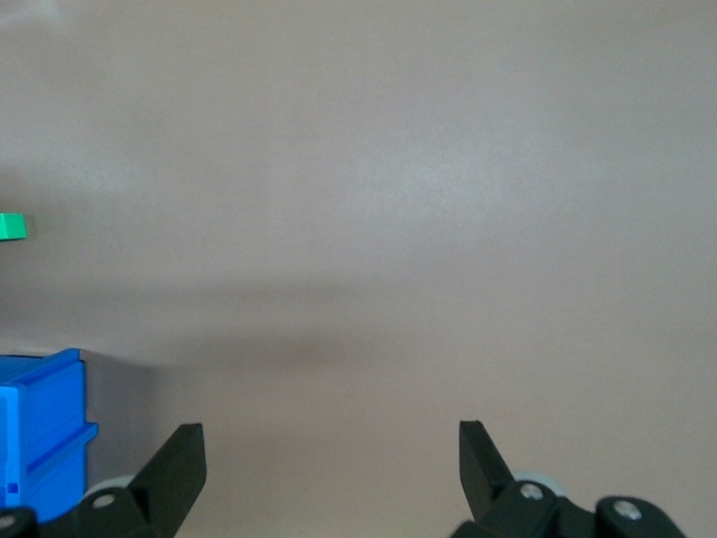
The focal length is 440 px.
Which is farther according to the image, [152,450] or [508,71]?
[152,450]

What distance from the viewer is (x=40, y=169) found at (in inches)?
24.32

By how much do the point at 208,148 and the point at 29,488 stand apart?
0.481 meters

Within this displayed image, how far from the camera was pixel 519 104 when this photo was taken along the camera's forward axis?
1.933ft

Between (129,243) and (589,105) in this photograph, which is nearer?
(589,105)

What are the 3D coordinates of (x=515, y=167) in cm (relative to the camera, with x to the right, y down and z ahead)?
(21.4, -14.3, 59.9)

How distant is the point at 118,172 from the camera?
2.018ft

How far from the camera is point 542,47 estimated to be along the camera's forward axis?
0.580 m

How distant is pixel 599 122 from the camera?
58.9 centimetres

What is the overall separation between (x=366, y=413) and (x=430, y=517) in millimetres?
194

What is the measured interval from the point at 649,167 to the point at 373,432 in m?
0.543

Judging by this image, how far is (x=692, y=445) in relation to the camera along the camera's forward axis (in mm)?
636

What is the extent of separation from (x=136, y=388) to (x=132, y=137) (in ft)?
1.213

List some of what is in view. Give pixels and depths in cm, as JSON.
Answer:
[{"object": "bin", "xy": [46, 426], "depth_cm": 55.8}, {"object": "green cube", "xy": [12, 226], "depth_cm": 59.8}]

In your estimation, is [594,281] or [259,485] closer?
[594,281]

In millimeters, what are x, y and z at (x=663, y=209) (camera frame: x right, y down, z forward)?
(422, -86, 599)

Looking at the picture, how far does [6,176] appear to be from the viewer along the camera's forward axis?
62.0 centimetres

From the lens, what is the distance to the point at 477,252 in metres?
0.614
